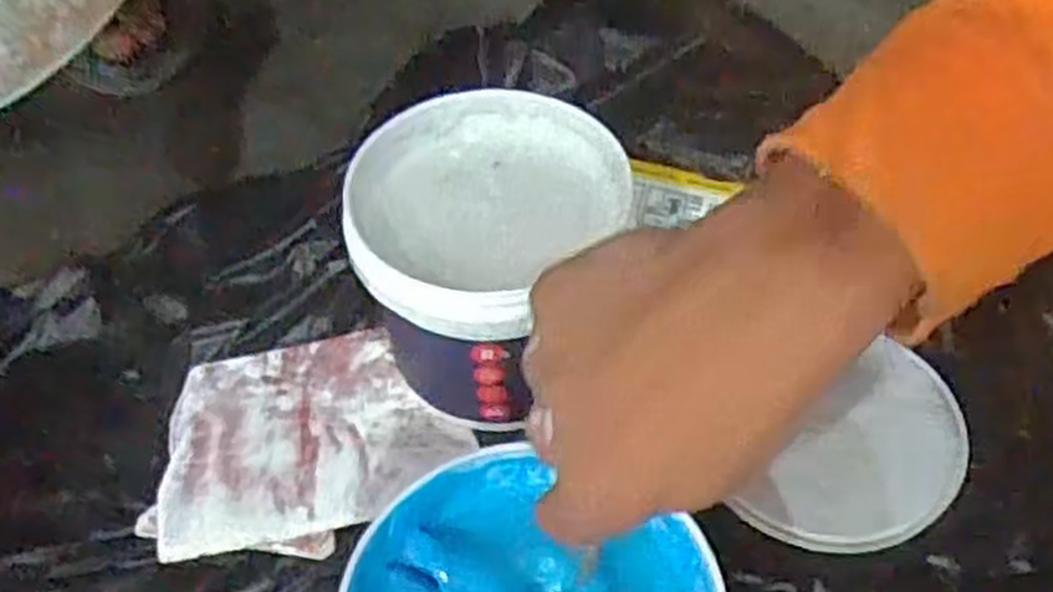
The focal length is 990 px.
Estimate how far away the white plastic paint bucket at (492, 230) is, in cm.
54.8
